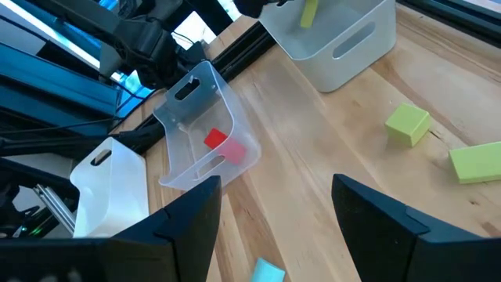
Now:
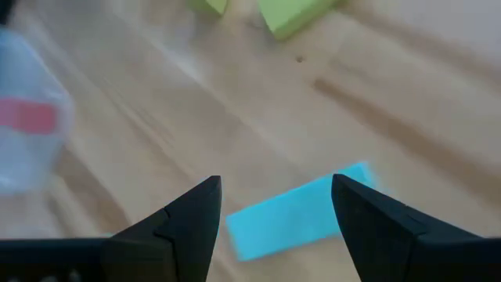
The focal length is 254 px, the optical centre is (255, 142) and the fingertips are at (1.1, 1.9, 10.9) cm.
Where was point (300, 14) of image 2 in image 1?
[488, 177]
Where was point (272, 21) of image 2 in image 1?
[463, 173]
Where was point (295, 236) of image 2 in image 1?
out of view
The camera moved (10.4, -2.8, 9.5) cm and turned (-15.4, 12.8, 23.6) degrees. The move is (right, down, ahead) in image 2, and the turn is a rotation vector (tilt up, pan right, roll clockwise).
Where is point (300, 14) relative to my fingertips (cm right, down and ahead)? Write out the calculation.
Match in image 1: (488, 177)
Lens distortion: small
With the camera's turn undone = (488, 177) rotated by (15.4, -12.8, -23.6) degrees = (391, 35)
Disparity in x = 391 - 300 = 91 px
Pixels from centre = 391 - 255 = 136 px
Depth = (focal length * move right - pixels from centre * move ahead) / disparity = (254 * 10.4 - 136 * 9.5) / 91 = (2641.6 - 1292) / 91 = 1349.6 / 91 = 14.8 cm
Right of the camera = (x - centre x) * depth / focal length = (300 - 255) * 14.8 / 254 = 2.6 cm
Down from the camera = (y - centre y) * depth / focal length = (14 - 142) * 14.8 / 254 = -7.5 cm
From the fingertips = (right, down, depth) - fingertips = (2.6, -7.5, 14.8) - (1.1, 1.9, 10.9) = (1.5, -9.4, 3.9) cm
Between the fingers? no
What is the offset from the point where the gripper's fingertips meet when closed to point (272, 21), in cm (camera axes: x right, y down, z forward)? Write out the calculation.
Match in image 1: (463, 173)
Lens distortion: small
With the camera's turn undone = (463, 173) rotated by (15.4, -12.8, -23.6) degrees = (372, 39)
Disparity in x = 372 - 272 = 100 px
Pixels from centre = 372 - 255 = 117 px
Depth = (focal length * move right - pixels from centre * move ahead) / disparity = (254 * 10.4 - 117 * 9.5) / 100 = (2641.6 - 1111.5) / 100 = 1530.1 / 100 = 15.3 cm
Right of the camera = (x - centre x) * depth / focal length = (272 - 255) * 15.3 / 254 = 1.0 cm
Down from the camera = (y - centre y) * depth / focal length = (21 - 142) * 15.3 / 254 = -7.3 cm
From the fingertips = (right, down, depth) - fingertips = (1.0, -7.3, 15.3) - (1.1, 1.9, 10.9) = (-0.1, -9.2, 4.4) cm
Between the fingers? no
